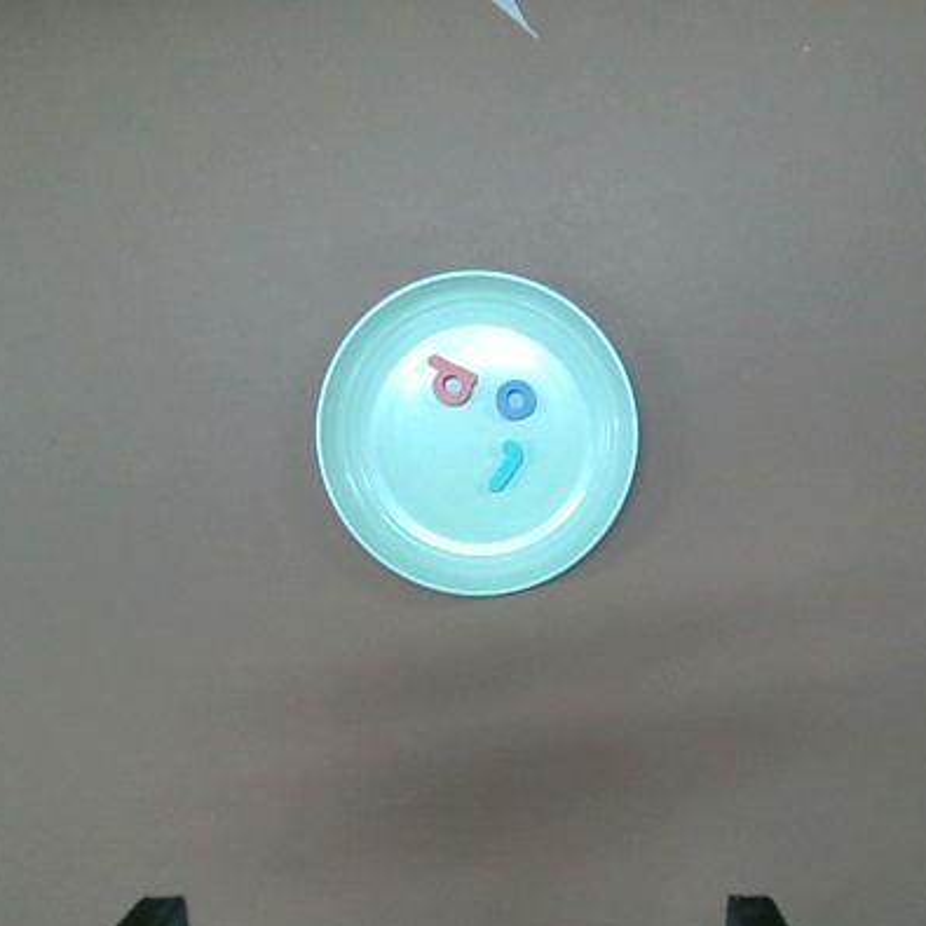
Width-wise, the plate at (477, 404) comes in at 0.196 m.
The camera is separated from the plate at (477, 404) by 0.572 m.
